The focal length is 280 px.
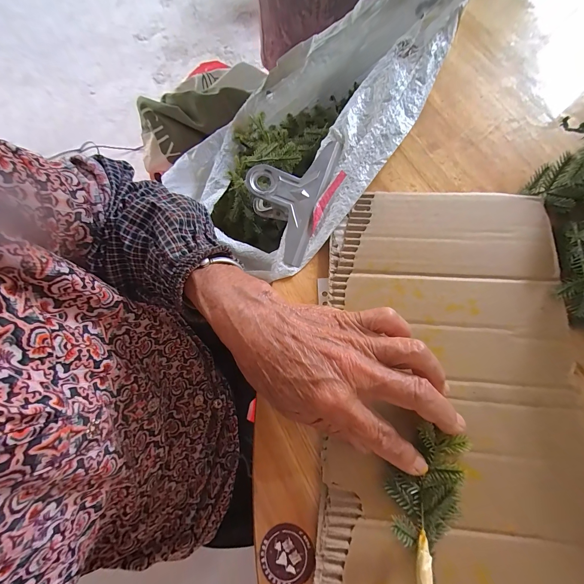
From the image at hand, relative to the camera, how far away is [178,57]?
1.286 metres

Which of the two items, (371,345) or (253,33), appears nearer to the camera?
(371,345)

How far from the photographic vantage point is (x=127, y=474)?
0.743 feet

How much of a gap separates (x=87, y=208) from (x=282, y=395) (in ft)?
0.680

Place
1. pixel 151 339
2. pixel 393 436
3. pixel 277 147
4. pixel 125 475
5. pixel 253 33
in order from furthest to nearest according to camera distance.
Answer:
pixel 253 33, pixel 277 147, pixel 151 339, pixel 125 475, pixel 393 436

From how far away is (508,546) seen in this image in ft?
0.559

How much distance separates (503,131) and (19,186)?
0.389m

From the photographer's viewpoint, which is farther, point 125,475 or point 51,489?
point 125,475

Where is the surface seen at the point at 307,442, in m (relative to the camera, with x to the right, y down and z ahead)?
(0.011, 0.108, 0.200)

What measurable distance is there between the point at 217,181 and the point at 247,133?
0.096 metres

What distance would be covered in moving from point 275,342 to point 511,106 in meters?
0.318

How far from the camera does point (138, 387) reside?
252 mm

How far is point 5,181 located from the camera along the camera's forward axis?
171 mm

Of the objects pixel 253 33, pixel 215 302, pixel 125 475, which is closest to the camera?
pixel 215 302

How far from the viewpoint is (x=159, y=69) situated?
1.265 m

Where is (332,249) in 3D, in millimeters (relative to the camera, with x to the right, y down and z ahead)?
(34, -35, 232)

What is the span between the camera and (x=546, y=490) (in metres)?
0.176

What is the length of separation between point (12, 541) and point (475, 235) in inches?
13.98

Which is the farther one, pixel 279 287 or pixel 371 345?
pixel 279 287

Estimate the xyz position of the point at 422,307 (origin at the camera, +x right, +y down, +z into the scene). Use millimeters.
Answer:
(99, 12, 212)

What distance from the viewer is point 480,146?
259mm

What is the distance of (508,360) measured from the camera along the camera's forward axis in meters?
0.198

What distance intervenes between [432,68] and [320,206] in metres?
0.179
